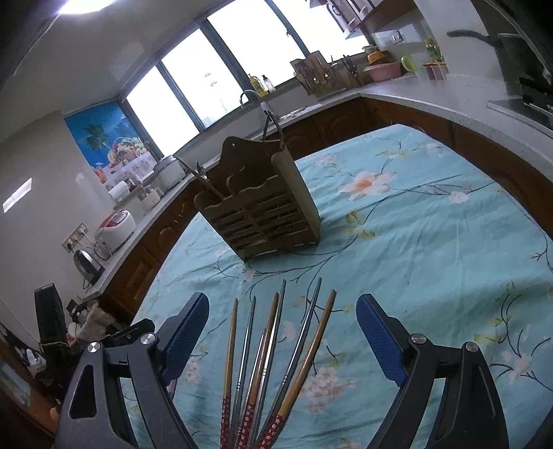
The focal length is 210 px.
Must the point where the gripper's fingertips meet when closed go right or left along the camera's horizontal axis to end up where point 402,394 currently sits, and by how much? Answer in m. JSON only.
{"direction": "right", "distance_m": 0.036}

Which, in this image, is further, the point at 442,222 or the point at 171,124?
the point at 171,124

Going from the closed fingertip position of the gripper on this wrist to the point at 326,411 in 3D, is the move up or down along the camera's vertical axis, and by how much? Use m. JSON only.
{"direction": "down", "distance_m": 0.110}

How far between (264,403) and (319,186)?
38.4cm

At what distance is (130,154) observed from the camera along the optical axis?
5.668 feet

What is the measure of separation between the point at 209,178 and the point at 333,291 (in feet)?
0.852

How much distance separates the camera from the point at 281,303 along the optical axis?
0.819 ft

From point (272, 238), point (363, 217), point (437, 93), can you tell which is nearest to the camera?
point (363, 217)

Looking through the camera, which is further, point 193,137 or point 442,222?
point 193,137

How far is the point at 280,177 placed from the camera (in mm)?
246

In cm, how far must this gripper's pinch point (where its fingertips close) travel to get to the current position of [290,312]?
11.7

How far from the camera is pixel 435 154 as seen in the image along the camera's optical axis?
0.299m

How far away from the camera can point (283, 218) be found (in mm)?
285

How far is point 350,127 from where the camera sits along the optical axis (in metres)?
1.190

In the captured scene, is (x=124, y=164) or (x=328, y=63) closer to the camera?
(x=328, y=63)

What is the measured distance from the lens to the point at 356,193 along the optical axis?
1.120 ft

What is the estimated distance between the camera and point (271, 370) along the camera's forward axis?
0.188 m

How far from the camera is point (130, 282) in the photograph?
35.77 inches

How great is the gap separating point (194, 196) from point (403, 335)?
5.665 ft

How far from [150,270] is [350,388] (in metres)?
1.235

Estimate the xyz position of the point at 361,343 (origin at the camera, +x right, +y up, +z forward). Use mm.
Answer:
(72, -96, 164)

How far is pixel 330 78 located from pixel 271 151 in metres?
1.534

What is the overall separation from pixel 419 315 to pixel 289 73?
210.5 centimetres

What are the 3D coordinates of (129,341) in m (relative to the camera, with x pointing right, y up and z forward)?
(-0.141, -0.098, 0.143)

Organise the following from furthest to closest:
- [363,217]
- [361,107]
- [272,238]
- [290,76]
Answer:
1. [290,76]
2. [361,107]
3. [272,238]
4. [363,217]

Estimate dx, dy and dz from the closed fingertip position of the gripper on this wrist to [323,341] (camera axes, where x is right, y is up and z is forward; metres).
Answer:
(0.040, -0.065, 0.057)

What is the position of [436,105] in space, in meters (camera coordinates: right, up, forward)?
(0.396, 0.336, 0.357)
